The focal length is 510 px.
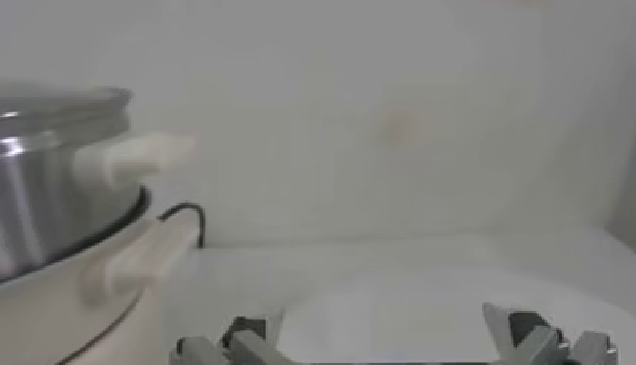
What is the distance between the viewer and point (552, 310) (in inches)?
16.66

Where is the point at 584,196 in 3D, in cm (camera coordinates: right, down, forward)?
(35.3, 1.8, 64.4)

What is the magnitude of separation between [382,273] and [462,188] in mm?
174

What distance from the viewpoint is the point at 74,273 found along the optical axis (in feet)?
0.883

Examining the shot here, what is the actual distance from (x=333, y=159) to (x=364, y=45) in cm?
14.2

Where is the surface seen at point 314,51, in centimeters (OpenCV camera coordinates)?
(-0.3, -15.5, 61.1)

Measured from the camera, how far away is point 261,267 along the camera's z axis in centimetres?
59.1

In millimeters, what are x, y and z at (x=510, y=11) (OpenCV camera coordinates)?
(231, -205, 595)

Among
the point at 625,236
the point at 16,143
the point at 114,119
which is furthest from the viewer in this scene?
the point at 625,236

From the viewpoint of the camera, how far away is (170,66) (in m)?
0.620

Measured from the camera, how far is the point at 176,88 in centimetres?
62.6

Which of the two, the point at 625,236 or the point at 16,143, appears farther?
the point at 625,236

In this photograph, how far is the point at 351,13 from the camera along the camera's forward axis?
0.601m

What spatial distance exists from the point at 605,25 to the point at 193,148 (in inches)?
20.74

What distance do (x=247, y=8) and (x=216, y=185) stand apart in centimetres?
21.5

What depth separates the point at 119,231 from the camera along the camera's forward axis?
29.9 cm

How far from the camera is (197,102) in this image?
0.628 metres

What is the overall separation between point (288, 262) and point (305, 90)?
20.8 centimetres

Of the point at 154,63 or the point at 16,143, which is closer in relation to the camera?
the point at 16,143

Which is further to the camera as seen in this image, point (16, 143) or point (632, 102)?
point (632, 102)

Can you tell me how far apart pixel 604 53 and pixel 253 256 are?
50.0cm

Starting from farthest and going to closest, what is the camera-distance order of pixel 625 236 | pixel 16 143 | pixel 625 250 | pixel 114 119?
1. pixel 625 236
2. pixel 625 250
3. pixel 114 119
4. pixel 16 143

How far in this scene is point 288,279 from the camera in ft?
1.834
